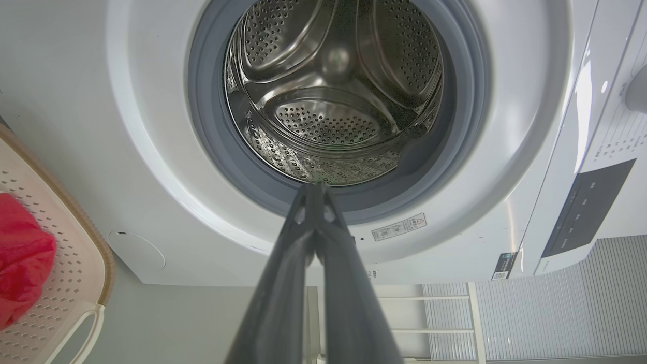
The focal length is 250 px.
What's the 3D distance the drum near (332, 95) to the basket near (95, 264)? (Unit: centimeters) Just the number.
60
What's the 3D distance the spot at pixel (83, 331) to the spot at pixel (64, 140)? (Unit: centimeters) Just the number.
26
What's the 3D distance the spot at pixel (211, 265) to the spot at pixel (206, 218)? (Unit: centimeters) Just the number.
11
What's the 3D distance the spot at pixel (68, 285) to the spot at pixel (472, 13)? (Unit: centimeters) Just the number.
61
At what distance from the camera does the drum near (332, 95) appear? (Unit: centimeters) Just the number.
68
Work out how much farther the spot at pixel (211, 265) lies from the camera than the basket near (95, 264) does. (Unit: centimeters) Just the number.
11
Which has the larger distance to the camera, the spot at pixel (206, 218) or the spot at pixel (324, 43)?
spot at pixel (324, 43)
